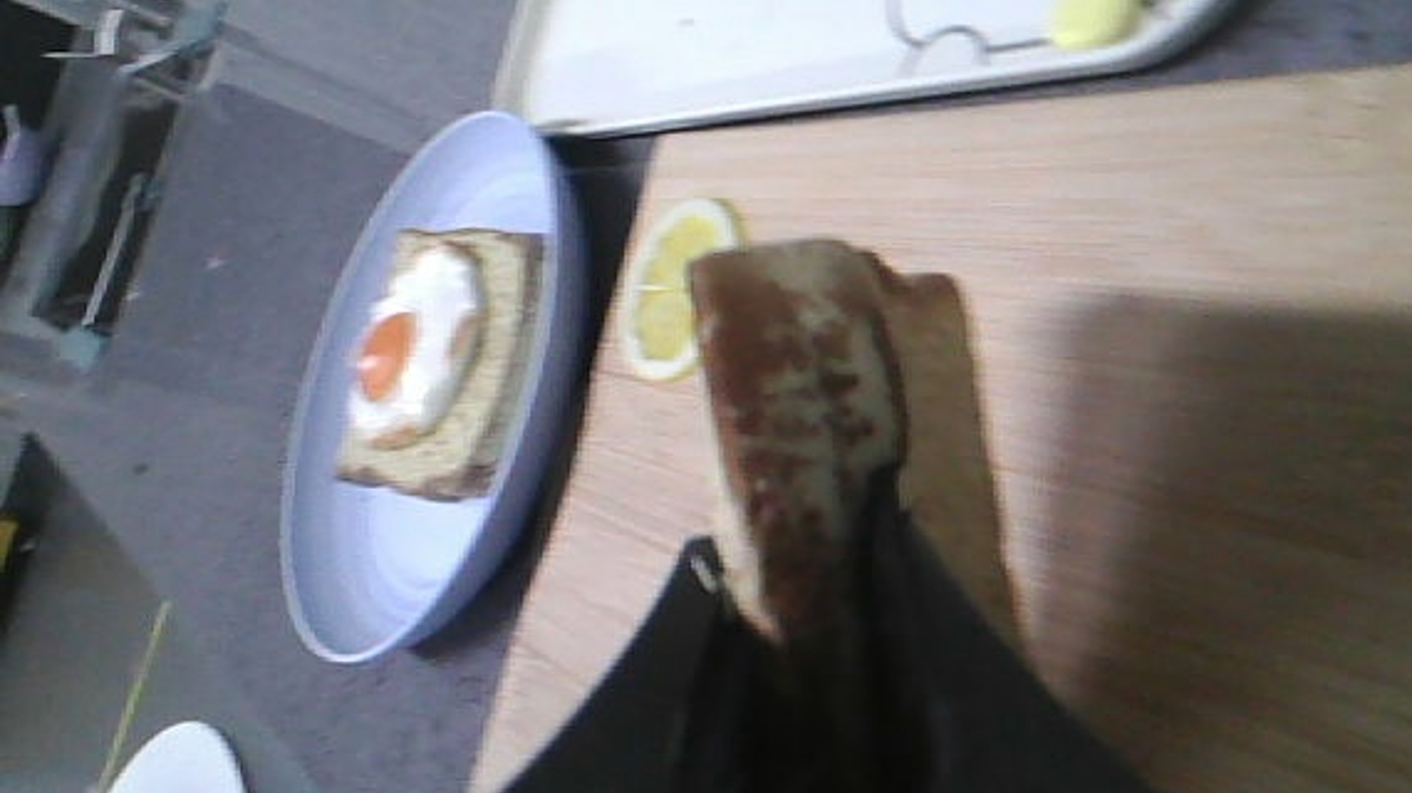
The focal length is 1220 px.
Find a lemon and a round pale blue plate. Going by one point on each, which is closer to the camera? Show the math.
Lemon: at (697, 229), depth ≈ 37.0 cm
Round pale blue plate: at (382, 563), depth ≈ 48.7 cm
Depths: 37.0 < 48.7
Answer: lemon
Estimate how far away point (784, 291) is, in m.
0.11
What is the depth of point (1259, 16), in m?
0.26
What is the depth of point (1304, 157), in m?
0.22
